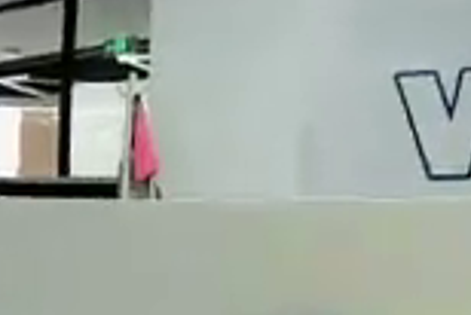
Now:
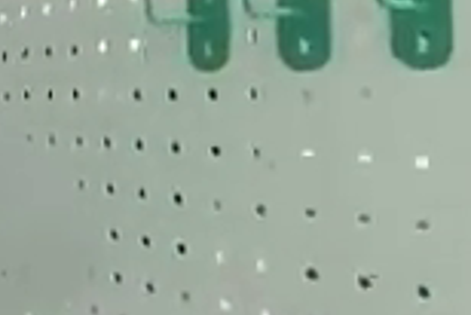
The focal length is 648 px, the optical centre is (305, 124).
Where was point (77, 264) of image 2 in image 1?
out of view
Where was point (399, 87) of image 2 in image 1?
out of view
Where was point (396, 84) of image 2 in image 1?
out of view
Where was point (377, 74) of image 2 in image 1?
out of view
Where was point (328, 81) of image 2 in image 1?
out of view
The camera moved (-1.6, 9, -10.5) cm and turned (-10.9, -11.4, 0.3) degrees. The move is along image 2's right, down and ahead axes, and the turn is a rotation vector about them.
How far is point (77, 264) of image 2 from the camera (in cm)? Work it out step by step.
Match in image 1: out of view, so can't triangulate
Depth by eye ≈ 36.7 cm
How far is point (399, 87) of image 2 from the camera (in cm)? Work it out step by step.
Match in image 1: out of view, so can't triangulate
Depth by eye ≈ 24.8 cm
